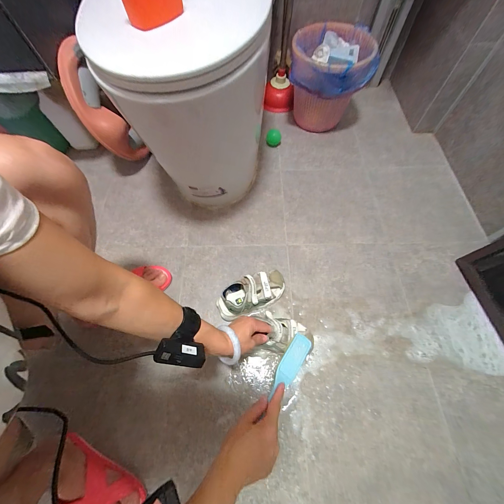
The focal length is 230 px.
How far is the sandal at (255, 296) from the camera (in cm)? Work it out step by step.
Opposite edges: (217, 308), (283, 278)
Physical span ≈ 18.7 cm
Span in pixels = √((283 - 217)² + (308 - 278)²) = 72 px
Depth = focal length × physical span / span in pixels = 230 × 18.7 / 72 = 59.7 cm
